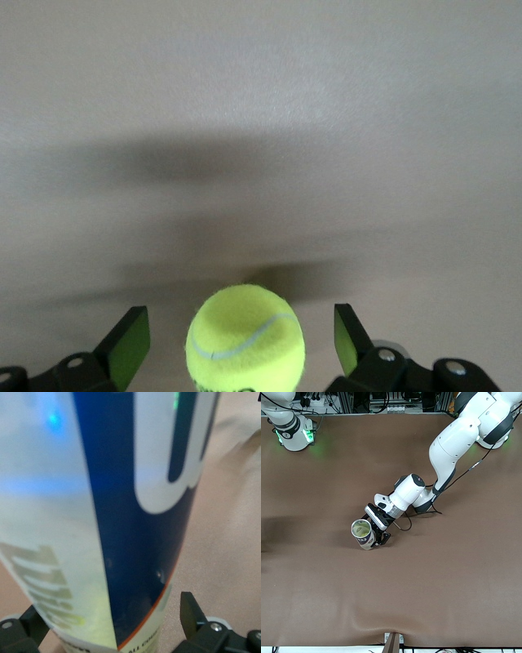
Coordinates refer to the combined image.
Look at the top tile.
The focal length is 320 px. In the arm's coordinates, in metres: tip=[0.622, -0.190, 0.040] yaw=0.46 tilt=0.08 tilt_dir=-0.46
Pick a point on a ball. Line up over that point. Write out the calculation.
Ball: pixel (246, 338)
Spot straight below the gripper: (242, 306)
Gap right in the image ≈ 0.003 m
Gap up in the image ≈ -0.010 m
Image right, in the arm's axes = (cos(yaw), sin(yaw)) = (cos(0.46), sin(0.46)) = (0.896, 0.444)
Image up, in the arm's axes = (-sin(yaw), cos(yaw)) = (-0.444, 0.896)
Move = gap right · image right + gap up · image up = 0.003 · (0.896, 0.444) + (-0.010) · (-0.444, 0.896) = (0.007, -0.008) m
New position = tip + move = (0.622, -0.190) + (0.007, -0.008) = (0.629, -0.198) m
Distance to move = √(0.007² + (-0.008)²) = 0.011 m
Lined up before moving (within 0.02 m)? 0.011 < 0.02, so yes
